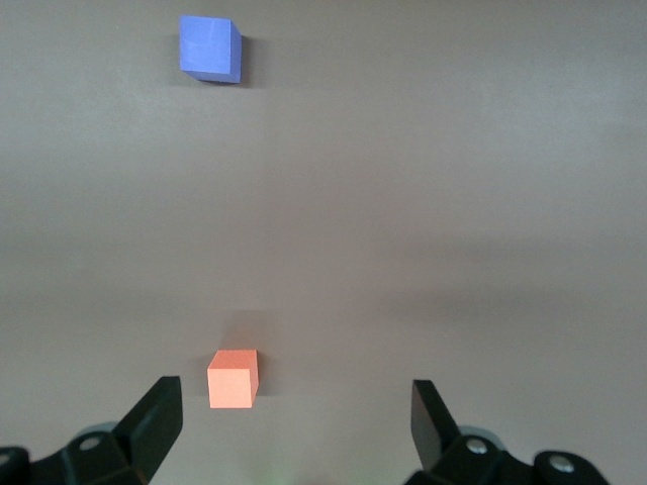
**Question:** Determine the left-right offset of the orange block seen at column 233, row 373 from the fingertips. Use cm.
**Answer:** Approximately 11.8 cm to the left.

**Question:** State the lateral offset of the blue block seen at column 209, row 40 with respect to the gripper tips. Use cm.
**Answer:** Should be 12.3 cm to the left.

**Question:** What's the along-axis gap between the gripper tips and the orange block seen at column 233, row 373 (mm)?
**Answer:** Looks like 375 mm.

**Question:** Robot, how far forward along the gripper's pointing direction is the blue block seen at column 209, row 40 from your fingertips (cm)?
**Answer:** It's 32.6 cm.

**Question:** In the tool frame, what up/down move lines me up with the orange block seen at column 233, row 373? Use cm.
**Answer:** Move the gripper 16.8 cm down.

